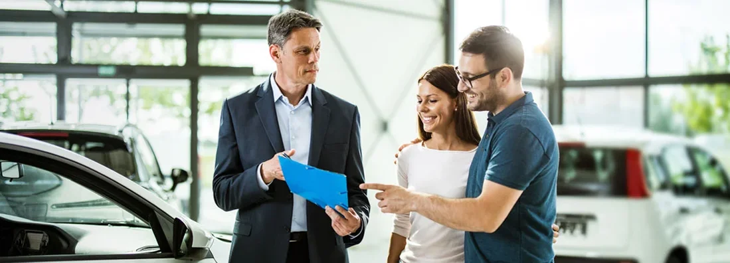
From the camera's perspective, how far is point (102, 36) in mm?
9164

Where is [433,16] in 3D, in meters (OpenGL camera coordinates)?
(1.00, 1.67, -10.18)

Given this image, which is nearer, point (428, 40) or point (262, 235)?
point (262, 235)

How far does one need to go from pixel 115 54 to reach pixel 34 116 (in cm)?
132

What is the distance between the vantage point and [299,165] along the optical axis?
79.9 inches

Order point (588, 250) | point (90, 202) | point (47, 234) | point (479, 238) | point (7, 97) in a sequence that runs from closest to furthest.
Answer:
point (479, 238) < point (47, 234) < point (90, 202) < point (588, 250) < point (7, 97)

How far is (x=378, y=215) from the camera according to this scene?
9.66 metres

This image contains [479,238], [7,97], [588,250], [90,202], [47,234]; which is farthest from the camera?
[7,97]

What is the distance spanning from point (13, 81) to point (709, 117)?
8.59m

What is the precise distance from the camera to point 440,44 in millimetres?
10180

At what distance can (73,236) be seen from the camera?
8.30ft

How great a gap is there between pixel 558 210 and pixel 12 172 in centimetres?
374

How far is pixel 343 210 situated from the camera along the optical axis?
2162mm

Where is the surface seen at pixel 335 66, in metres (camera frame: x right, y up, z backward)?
(-0.39, 0.88, -9.45)

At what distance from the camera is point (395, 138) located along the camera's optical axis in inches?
390

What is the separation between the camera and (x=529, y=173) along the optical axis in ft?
6.30

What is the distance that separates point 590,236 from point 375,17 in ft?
18.1

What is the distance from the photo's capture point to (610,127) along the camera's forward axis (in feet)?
30.2

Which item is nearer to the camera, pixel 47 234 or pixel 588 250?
pixel 47 234

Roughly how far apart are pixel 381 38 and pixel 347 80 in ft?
2.66

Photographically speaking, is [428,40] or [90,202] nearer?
[90,202]

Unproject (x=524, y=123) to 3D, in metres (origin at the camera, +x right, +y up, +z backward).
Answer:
(0.45, 0.02, -1.96)

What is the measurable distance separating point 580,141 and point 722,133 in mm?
3944
